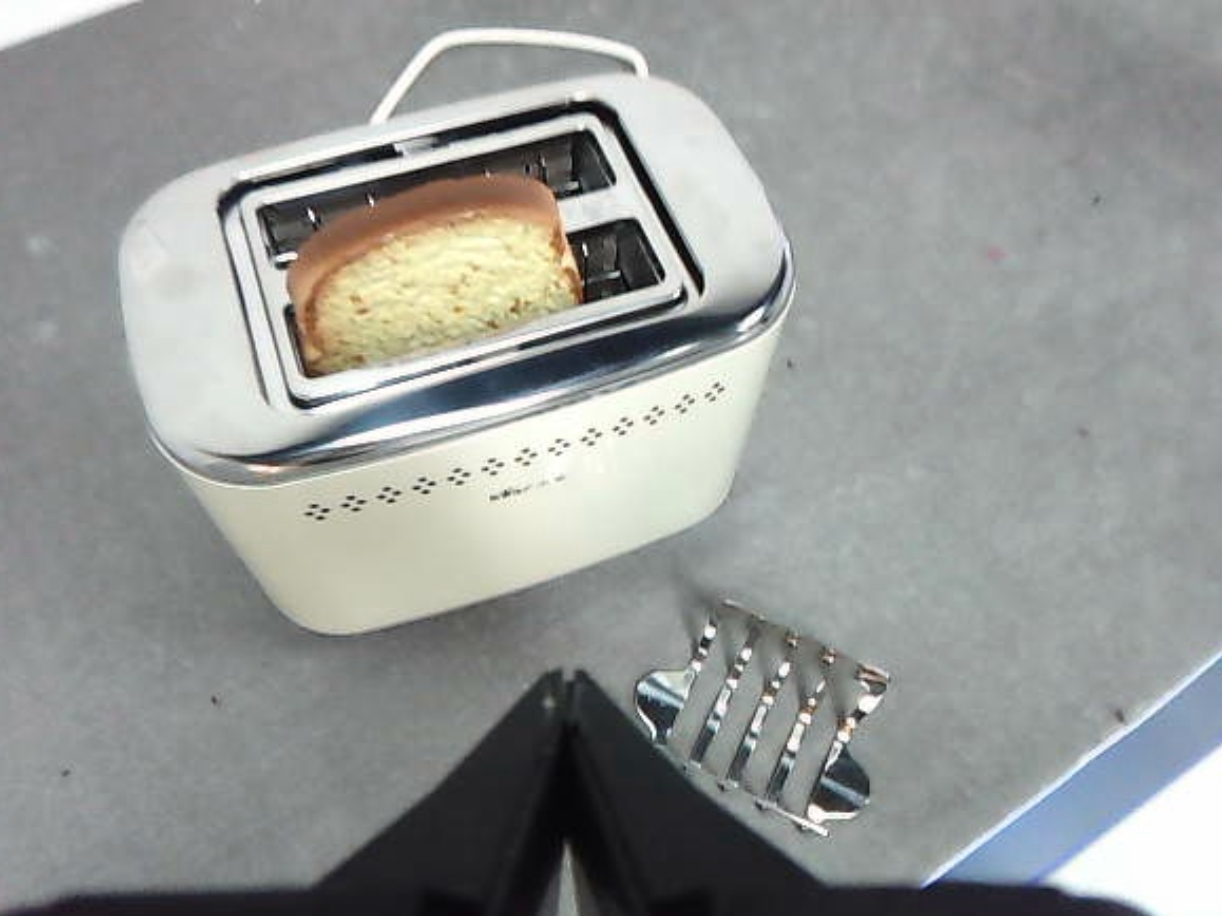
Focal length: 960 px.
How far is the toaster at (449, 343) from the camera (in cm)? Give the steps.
Actual size ≈ 24.1 cm
Edges: (188, 487), (754, 177)
Size in pixels = √((754 - 188)² + (487 - 177)²) = 645 px
Distance = focal length · actual size / size in pixels = 960 · 24.1 / 645 = 35.9 cm
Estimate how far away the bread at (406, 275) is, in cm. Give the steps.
Actual size ≈ 9.8 cm
Edges: (296, 310), (561, 226)
Size in pixels = √((561 - 296)² + (310 - 226)²) = 278 px
Distance = focal length · actual size / size in pixels = 960 · 9.8 / 278 = 33.8 cm
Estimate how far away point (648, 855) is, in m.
0.083
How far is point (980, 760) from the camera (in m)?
0.453
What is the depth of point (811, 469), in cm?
52.4
